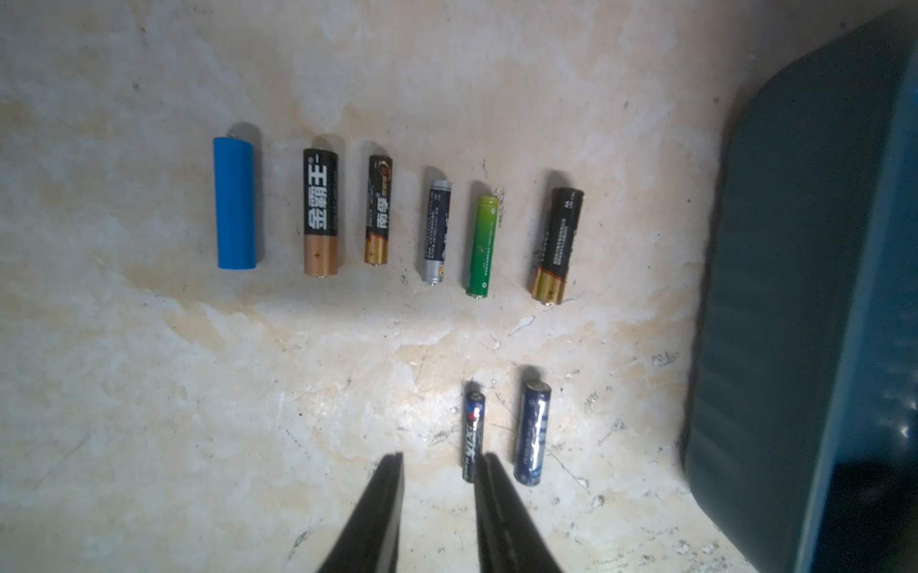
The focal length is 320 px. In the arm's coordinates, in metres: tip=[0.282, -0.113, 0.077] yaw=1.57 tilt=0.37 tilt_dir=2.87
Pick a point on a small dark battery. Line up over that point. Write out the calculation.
Small dark battery: at (473, 398)
Going straight down, the gripper lands at: (435, 378)
Error right in the picture: about 0.018 m
Error up in the picture: about -0.008 m
Picture right, in the arm's axes = (cos(yaw), sin(yaw)) = (cos(1.57), sin(1.57)) = (0.001, 1.000)
Picture up, in the arm's axes = (-sin(yaw), cos(yaw)) = (-1.000, 0.001)
Move = error right * picture right + error up * picture up = 0.018 * (0.001, 1.000) + (-0.008) * (-1.000, 0.001) = (0.008, 0.018) m
Goal = tip + move = (0.282, -0.113) + (0.008, 0.018) = (0.290, -0.095) m
Distance to move = sqrt(0.008^2 + 0.018^2) = 0.01970 m
Lined up before the move (within 0.02 m)? 0.01970 < 0.02, so yes
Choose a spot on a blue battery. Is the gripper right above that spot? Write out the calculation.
Blue battery: at (234, 165)
Going straight down, the gripper lands at: (435, 378)
Error right in the picture: about -0.080 m
Error up in the picture: about 0.091 m
Picture right, in the arm's axes = (cos(yaw), sin(yaw)) = (cos(1.57), sin(1.57)) = (0.001, 1.000)
Picture up, in the arm's axes = (-sin(yaw), cos(yaw)) = (-1.000, 0.001)
Move = error right * picture right + error up * picture up = -0.080 * (0.001, 1.000) + 0.091 * (-1.000, 0.001) = (-0.091, -0.080) m
Goal = tip + move = (0.282, -0.113) + (-0.091, -0.080) = (0.191, -0.193) m
Distance to move = sqrt((-0.091)^2 + (-0.080)^2) = 0.121 m
Lined up (within 0.02 m)? 0.121 >= 0.02, so no
